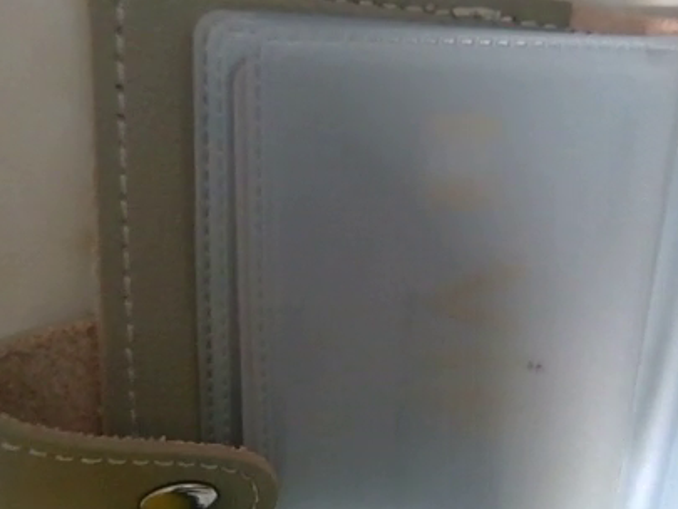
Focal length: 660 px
> Check: point <17, 196> nearer than 6 inches to camera?
[A] Yes [B] No
[A]
> What's the depth to point <151, 153>?
[A] 3.0 inches [B] 1.7 inches
[A]
> depth of point <521, 384>
[A] 6.0 inches [B] 3.7 inches
[B]
> Tell me how far into the scene point <457, 349> sits, measured from the camera.
[A] 1.7 inches [B] 0.4 inches [C] 0.9 inches [D] 3.5 inches
[D]
